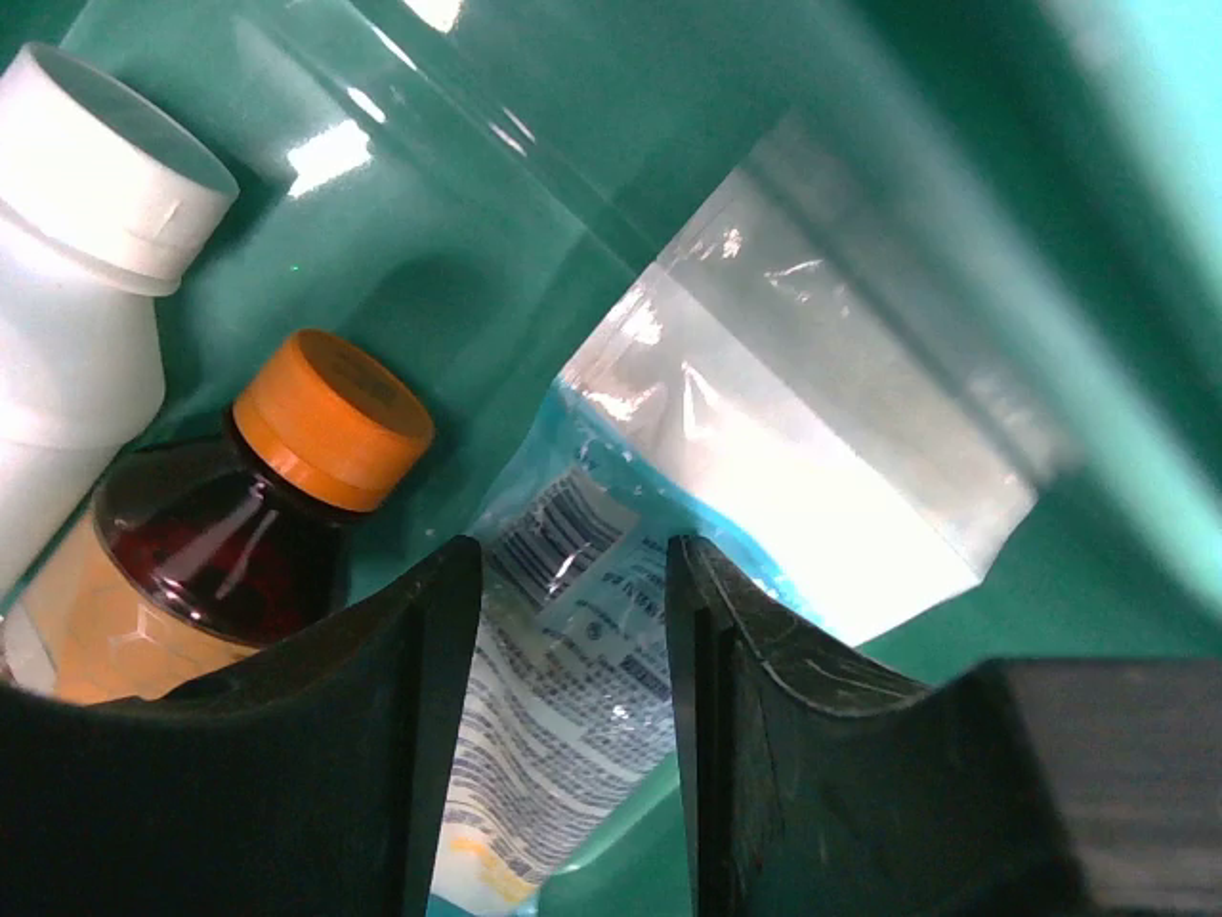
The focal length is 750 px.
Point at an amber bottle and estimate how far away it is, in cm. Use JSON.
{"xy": [210, 554], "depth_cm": 11.5}
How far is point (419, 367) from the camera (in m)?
0.148
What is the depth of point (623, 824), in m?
0.205
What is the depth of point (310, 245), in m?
0.136
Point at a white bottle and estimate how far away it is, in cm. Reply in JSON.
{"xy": [77, 249], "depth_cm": 9.7}
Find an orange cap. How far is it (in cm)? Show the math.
Pixel: (335, 421)
Opposite edges: (265, 365), (400, 481)
Apparent size = sqrt((400 - 265)^2 + (481 - 365)^2) = 178 px
True size ≈ 2.7 cm
Distance = focal length * true size / apparent size = 750 * 2.7 / 178 = 11.4 cm
